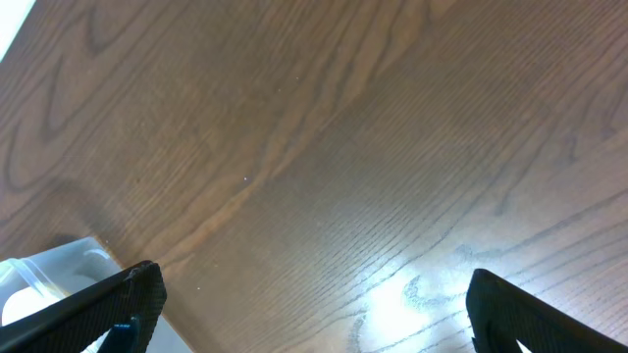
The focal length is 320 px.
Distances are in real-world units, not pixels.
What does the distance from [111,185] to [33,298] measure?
153 mm

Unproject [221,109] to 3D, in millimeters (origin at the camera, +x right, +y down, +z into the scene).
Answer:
(-98, -72, 347)

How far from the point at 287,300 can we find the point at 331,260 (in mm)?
76

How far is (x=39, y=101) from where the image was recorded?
397 millimetres

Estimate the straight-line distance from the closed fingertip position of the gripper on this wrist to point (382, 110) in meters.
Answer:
0.247

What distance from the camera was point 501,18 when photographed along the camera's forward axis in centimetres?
27.4

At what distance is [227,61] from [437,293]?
0.329 m

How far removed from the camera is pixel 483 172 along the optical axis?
300mm

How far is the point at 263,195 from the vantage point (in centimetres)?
35.4

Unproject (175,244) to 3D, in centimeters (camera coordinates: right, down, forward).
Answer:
(-16.8, 8.6, 39.3)

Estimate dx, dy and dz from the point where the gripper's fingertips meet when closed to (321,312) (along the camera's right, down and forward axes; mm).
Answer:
(12, 123, 271)

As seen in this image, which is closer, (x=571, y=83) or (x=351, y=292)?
(x=571, y=83)

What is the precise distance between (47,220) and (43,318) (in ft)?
1.569

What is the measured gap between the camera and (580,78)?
27.0 centimetres

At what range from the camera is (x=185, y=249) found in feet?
1.281

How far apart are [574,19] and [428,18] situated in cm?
11.6

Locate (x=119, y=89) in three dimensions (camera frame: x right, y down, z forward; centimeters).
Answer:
(-22.5, -10.0, 37.0)

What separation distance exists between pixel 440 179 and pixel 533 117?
3.80 inches

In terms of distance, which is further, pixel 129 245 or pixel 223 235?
pixel 129 245

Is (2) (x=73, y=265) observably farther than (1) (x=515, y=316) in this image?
Yes

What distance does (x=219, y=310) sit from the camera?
1.301 ft

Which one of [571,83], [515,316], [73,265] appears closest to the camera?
[515,316]

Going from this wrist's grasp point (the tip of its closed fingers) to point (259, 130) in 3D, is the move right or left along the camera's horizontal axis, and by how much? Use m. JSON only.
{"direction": "left", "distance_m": 0.055}

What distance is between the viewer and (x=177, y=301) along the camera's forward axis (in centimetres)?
40.8

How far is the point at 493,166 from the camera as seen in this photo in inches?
11.71

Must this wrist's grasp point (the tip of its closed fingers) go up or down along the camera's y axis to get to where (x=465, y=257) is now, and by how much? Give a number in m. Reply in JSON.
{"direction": "down", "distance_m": 0.048}

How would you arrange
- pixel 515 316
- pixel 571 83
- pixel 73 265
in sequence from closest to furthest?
pixel 515 316 → pixel 571 83 → pixel 73 265
